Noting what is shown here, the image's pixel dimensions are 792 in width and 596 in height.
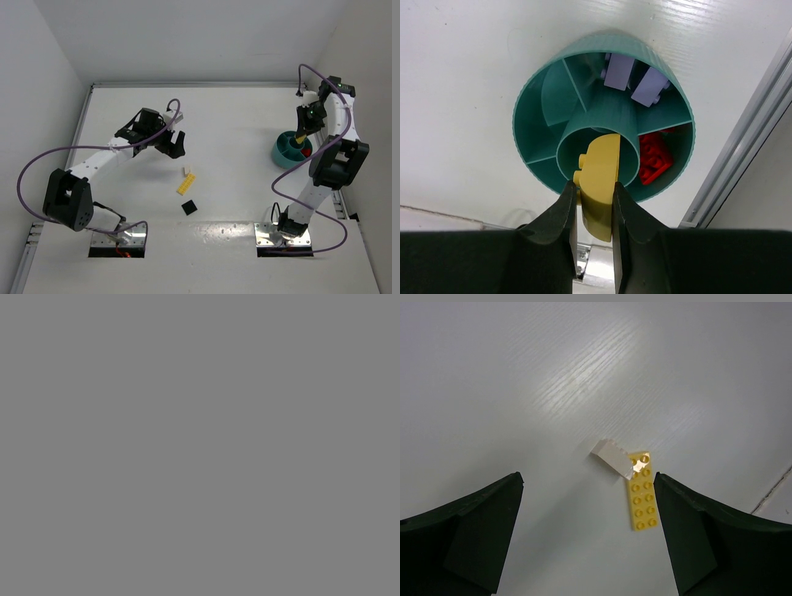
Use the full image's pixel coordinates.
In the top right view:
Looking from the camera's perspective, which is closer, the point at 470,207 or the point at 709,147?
the point at 709,147

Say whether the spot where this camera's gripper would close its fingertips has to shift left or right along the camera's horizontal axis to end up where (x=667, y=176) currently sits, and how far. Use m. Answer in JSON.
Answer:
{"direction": "right", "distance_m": 0.065}

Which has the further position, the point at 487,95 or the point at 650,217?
the point at 487,95

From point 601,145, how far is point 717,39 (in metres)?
0.171

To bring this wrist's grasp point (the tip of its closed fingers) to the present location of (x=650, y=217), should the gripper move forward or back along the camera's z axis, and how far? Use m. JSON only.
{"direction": "back", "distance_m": 0.061}

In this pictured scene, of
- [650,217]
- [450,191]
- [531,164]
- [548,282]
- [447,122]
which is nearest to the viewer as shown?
[548,282]

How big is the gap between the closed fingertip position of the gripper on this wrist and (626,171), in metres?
0.051

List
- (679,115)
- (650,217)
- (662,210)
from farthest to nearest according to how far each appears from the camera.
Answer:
(662,210) → (679,115) → (650,217)

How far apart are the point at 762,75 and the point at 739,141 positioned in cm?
9.3

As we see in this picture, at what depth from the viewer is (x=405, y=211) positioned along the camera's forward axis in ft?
1.428

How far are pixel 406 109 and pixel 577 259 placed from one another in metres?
0.341

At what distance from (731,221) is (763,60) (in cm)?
24.2

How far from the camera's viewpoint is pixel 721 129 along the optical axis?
0.923 ft

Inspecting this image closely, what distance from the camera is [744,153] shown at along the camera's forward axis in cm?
32.2

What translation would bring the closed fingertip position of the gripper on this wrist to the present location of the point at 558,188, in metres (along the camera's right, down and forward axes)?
(-0.038, 0.016, 0.086)

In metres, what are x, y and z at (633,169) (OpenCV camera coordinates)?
(0.025, 0.015, 0.186)

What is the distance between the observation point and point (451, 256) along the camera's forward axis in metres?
0.032

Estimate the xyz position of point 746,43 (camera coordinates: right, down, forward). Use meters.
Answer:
(0.140, -0.102, 0.228)

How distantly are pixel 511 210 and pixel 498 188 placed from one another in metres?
0.052

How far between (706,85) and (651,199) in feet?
0.587

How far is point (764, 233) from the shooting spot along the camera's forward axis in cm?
3.4

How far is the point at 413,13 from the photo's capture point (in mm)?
246

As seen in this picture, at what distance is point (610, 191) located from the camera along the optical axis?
0.423ft

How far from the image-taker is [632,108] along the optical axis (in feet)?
0.678

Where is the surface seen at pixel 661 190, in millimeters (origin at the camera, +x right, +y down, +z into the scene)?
(55, 37, 220)

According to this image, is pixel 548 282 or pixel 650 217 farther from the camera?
pixel 650 217

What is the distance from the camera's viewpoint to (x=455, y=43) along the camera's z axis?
0.258m
